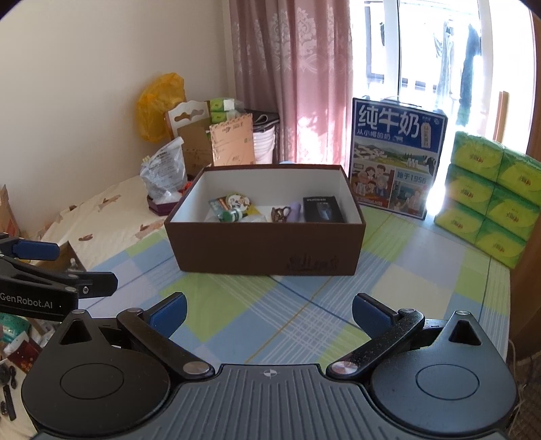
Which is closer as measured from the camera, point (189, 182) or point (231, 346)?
point (231, 346)

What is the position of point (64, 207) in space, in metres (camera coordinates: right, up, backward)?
(-1.429, 0.181, -1.314)

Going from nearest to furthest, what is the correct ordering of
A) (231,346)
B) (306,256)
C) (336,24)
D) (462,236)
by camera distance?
(231,346)
(306,256)
(462,236)
(336,24)

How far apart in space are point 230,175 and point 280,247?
0.276 metres

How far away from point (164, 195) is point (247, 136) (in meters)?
0.643

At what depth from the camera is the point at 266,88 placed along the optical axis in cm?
170.5

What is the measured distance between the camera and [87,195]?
1.427 meters

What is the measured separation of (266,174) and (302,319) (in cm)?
35.6

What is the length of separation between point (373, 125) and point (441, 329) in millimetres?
544

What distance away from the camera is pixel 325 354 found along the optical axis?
0.330 meters

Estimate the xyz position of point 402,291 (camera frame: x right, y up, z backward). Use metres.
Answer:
(0.240, -0.104, -0.407)

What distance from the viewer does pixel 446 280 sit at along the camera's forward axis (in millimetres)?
410

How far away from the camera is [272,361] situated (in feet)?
1.070

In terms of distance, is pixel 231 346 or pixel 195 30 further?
pixel 195 30

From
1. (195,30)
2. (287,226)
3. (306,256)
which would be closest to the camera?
(287,226)

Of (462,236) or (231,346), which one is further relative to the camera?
(462,236)

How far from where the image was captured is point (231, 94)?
195.6cm

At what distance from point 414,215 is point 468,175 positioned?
0.184 metres

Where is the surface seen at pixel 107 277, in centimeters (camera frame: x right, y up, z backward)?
(-12.0, -3.1, -15.6)

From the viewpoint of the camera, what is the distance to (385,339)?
68mm

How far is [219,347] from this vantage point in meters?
0.346

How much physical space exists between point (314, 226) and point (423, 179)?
1.131 feet

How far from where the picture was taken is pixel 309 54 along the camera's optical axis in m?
1.321
